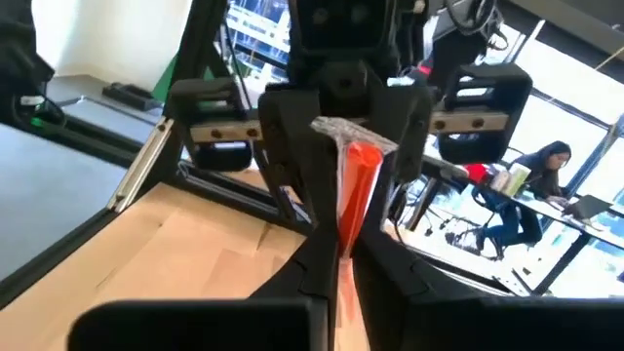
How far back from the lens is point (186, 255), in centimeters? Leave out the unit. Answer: 39.2
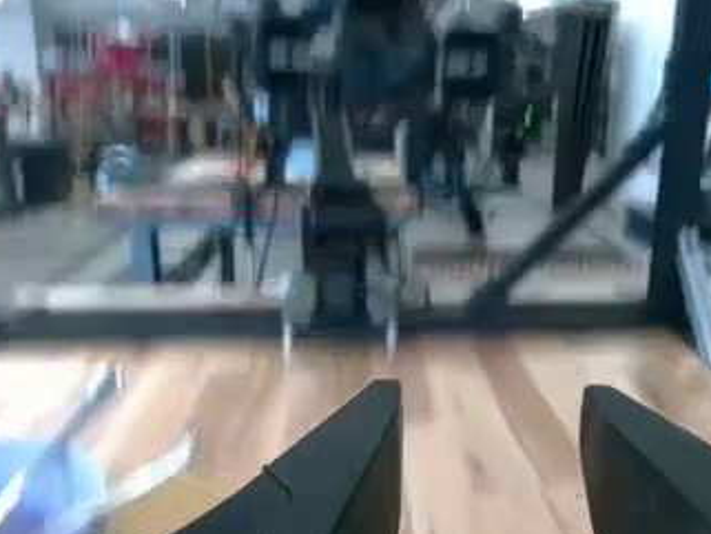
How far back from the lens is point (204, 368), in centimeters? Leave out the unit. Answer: 71.1
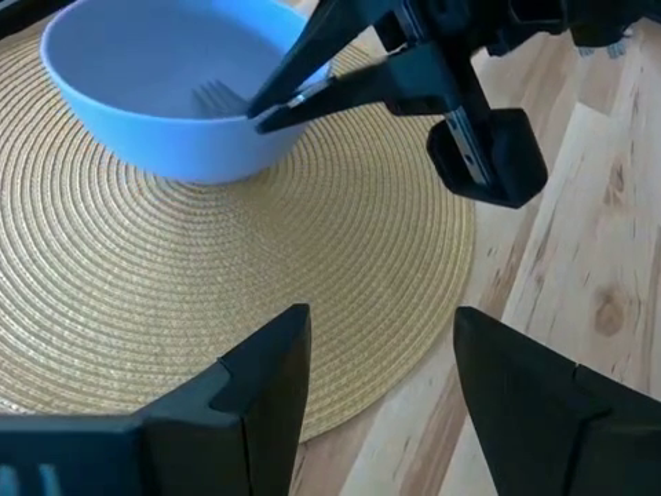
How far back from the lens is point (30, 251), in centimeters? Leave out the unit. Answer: 26.3
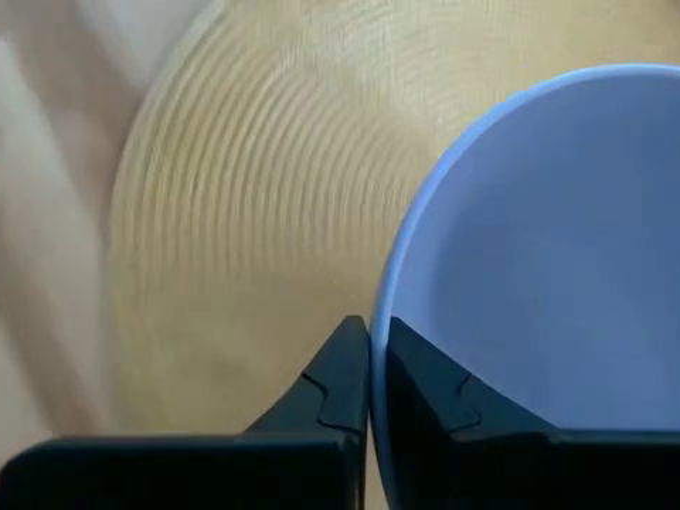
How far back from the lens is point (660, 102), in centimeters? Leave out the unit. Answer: 11.3
